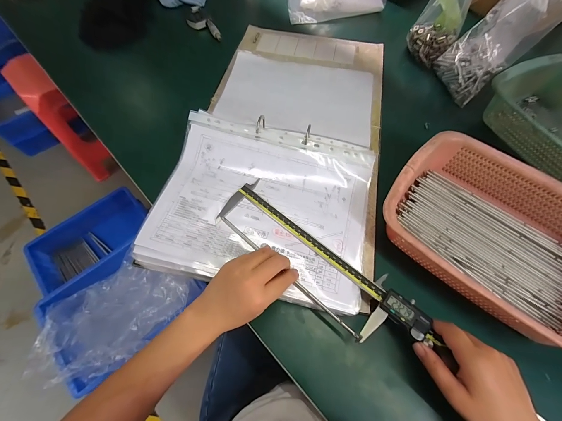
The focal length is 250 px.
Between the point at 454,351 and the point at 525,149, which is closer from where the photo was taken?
the point at 454,351

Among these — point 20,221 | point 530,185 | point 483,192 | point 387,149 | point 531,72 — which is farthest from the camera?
point 20,221

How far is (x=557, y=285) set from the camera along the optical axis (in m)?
0.337

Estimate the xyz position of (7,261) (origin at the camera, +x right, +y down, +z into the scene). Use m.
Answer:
(-1.135, 0.210, 1.039)

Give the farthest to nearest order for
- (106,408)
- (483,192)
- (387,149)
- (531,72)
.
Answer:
1. (387,149)
2. (531,72)
3. (483,192)
4. (106,408)

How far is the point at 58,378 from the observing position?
0.608 meters

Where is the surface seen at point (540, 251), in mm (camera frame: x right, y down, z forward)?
(375, 59, 362)

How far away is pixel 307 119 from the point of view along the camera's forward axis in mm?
469

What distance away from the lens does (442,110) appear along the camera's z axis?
568mm

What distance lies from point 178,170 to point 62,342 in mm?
649

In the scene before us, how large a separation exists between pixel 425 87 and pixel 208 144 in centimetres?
52.0

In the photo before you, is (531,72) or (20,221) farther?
(20,221)

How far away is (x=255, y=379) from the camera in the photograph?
470 mm

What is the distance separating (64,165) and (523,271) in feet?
6.027

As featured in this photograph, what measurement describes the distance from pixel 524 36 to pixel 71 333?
1.218 meters

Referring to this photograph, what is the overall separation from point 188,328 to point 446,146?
44.3 cm

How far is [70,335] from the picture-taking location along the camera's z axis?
68.6cm

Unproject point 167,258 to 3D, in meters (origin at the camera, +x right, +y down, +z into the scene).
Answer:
(-0.153, 0.064, 0.337)

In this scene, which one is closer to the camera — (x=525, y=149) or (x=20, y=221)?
(x=525, y=149)

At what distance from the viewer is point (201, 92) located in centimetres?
70.4

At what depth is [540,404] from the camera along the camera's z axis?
30.6cm

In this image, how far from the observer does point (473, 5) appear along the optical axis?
0.615m

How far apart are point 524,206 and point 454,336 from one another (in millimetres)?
259
